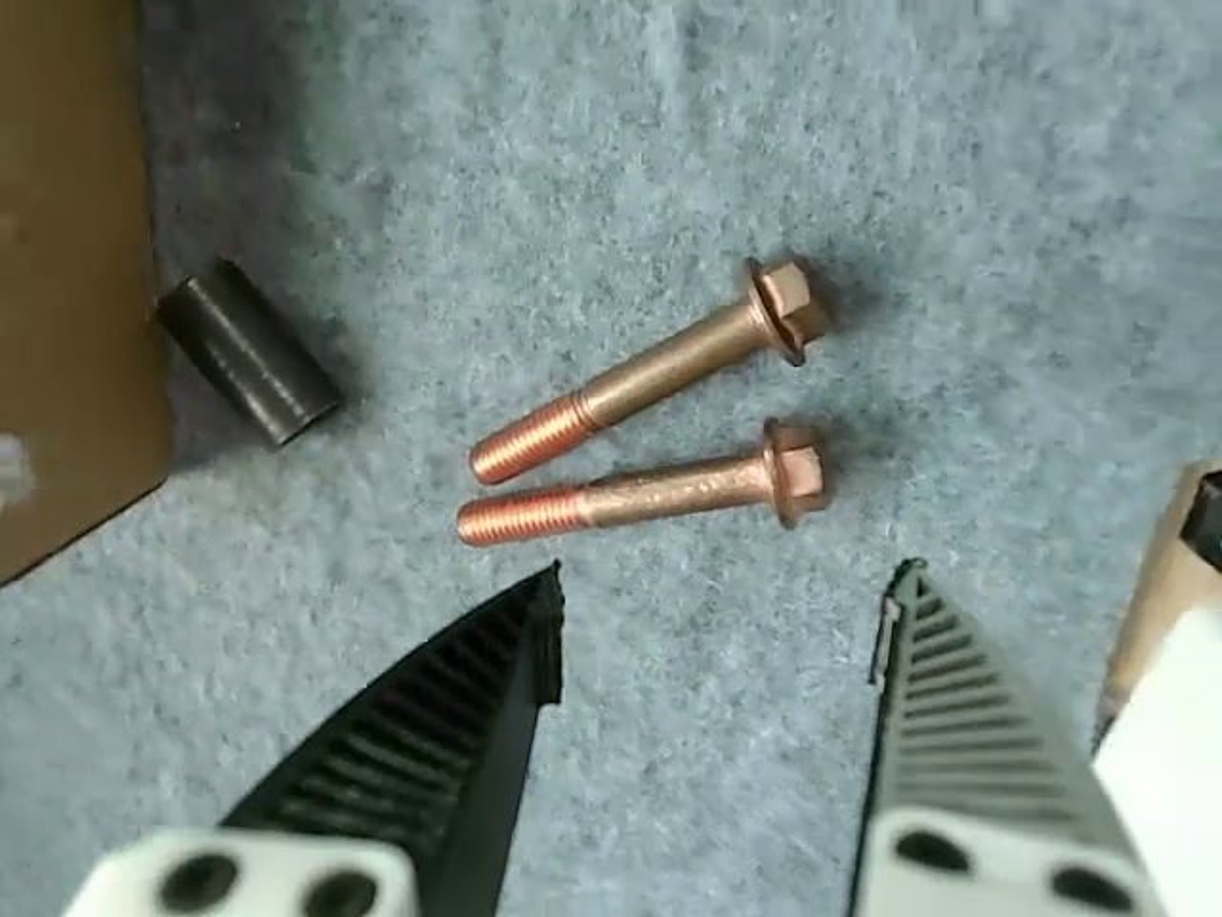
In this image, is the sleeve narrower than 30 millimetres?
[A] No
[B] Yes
[B]
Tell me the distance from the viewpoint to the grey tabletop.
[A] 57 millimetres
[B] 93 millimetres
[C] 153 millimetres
[C]
